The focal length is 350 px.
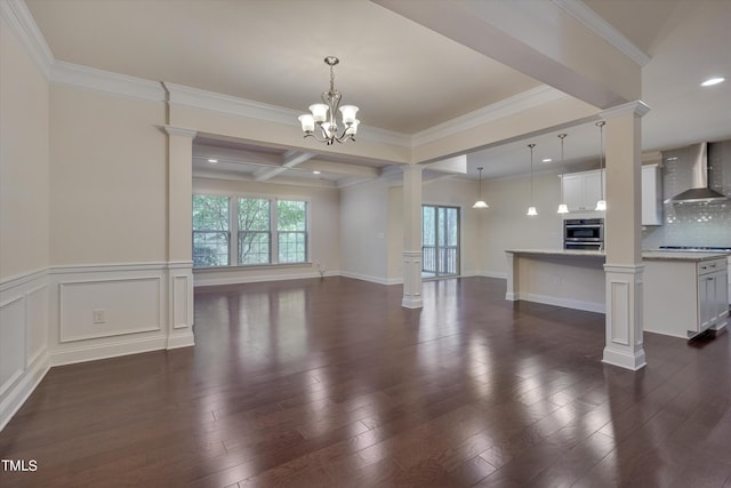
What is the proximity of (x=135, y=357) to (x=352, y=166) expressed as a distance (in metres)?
5.48

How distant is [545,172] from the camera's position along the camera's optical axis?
8289mm

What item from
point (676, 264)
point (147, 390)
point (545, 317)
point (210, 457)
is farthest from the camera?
point (545, 317)

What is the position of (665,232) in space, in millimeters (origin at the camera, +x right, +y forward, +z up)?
(5592, 6461, 213)

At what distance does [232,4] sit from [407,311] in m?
4.24

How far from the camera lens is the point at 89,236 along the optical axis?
127 inches

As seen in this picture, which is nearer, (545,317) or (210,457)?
(210,457)

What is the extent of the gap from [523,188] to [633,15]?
671 centimetres

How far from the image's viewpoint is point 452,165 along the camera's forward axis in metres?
6.61

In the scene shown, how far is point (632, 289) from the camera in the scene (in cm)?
297

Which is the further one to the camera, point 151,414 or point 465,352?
point 465,352

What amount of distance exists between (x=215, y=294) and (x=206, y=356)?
12.4ft

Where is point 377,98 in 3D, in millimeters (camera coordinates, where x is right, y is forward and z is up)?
(133, 3840, 1608)

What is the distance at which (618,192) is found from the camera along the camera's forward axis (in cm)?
300

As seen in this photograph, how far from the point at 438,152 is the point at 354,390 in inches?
140

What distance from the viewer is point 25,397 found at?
245 centimetres

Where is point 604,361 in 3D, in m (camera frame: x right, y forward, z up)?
(2.16, 3.12, -1.06)

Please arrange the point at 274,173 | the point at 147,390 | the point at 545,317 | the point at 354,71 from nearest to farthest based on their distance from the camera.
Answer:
the point at 147,390 → the point at 354,71 → the point at 545,317 → the point at 274,173

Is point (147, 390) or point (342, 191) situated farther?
point (342, 191)

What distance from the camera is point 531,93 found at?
3.61m

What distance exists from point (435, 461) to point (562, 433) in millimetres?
820

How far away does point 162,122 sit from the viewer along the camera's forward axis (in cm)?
354

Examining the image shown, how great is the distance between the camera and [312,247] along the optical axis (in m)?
9.43
